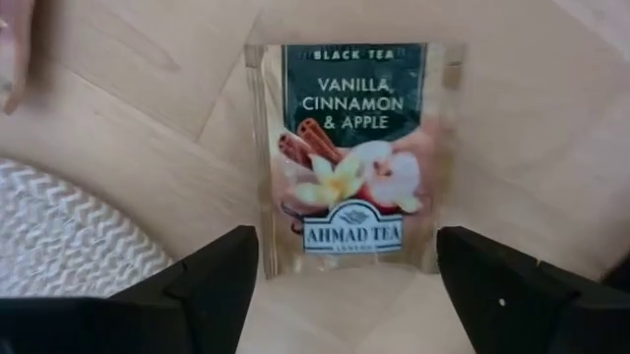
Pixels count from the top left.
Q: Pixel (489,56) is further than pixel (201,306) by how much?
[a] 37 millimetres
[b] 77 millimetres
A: [a]
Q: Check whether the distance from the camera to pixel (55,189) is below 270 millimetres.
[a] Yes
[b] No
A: [a]
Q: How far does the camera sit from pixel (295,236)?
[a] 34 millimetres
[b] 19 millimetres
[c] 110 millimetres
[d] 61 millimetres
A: [c]
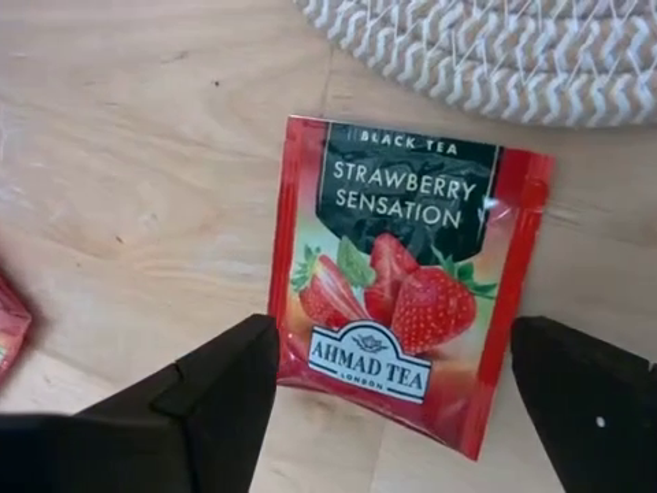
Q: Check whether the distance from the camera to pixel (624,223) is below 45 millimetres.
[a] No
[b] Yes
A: [a]
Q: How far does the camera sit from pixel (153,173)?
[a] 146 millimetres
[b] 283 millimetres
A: [a]
